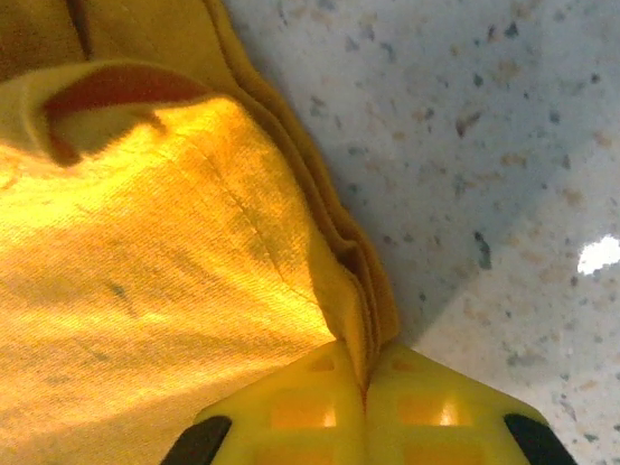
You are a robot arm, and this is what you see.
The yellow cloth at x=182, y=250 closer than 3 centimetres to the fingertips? nope
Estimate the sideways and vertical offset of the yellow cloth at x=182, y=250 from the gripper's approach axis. 3.9 centimetres to the left; 2.3 centimetres up
